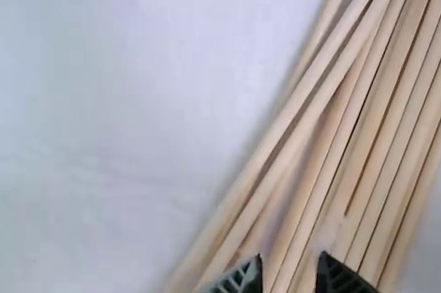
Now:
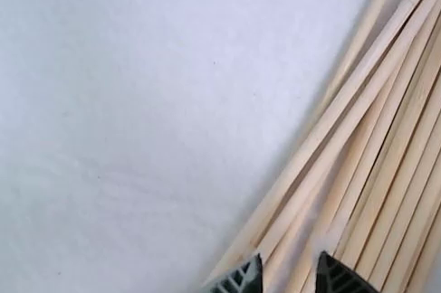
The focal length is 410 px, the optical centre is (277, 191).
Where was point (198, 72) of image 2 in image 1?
[168, 48]
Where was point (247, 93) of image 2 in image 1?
[219, 68]
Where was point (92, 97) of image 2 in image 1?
[61, 78]
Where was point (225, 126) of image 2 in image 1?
[198, 103]
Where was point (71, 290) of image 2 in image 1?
[50, 274]
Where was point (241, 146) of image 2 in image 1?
[215, 122]
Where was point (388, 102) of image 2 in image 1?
[363, 72]
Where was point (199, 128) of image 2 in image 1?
[171, 106]
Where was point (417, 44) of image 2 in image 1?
[392, 11]
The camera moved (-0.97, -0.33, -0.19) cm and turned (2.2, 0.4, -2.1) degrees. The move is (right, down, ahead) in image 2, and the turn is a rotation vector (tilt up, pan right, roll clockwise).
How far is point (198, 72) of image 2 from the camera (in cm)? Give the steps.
Match in image 1: (168, 48)
Lens distortion: small
Corrected for the turn = (168, 48) rotated by (-2.2, -0.4, 2.1) degrees = (171, 61)
Shift in x = 171 − 198 = -27 px
Pixels from centre = 171 − 277 = -106 px
Depth = (focal length × move right − pixels from centre × move ahead) ÷ shift = (410 × (-0.97) − (-106) × (-0.19)) ÷ (-27) = (-397.7 − 20.14) ÷ (-27) = -417.84 ÷ (-27) = 15.5 cm
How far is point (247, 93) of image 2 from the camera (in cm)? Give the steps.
Match in image 1: (219, 68)
Lens distortion: small
Corrected for the turn = (219, 68) rotated by (-2.2, -0.4, 2.1) degrees = (221, 83)
Shift in x = 221 − 247 = -26 px
Pixels from centre = 221 − 277 = -56 px
Depth = (focal length × move right − pixels from centre × move ahead) ÷ shift = (410 × (-0.97) − (-56) × (-0.19)) ÷ (-26) = (-397.7 − 10.64) ÷ (-26) = -408.34 ÷ (-26) = 15.7 cm
